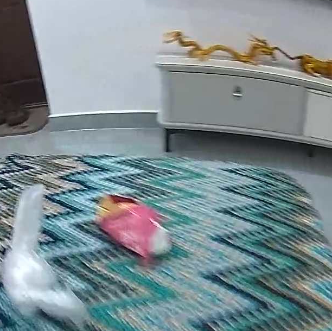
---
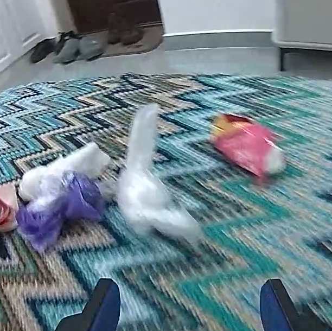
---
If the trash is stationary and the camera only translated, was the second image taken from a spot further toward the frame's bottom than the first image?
Yes.
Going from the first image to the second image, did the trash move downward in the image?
No.
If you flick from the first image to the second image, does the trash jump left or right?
Right.
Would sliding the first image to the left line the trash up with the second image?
No.
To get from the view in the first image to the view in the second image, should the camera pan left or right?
Left.
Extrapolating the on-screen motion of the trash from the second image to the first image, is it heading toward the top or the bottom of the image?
The bottom.
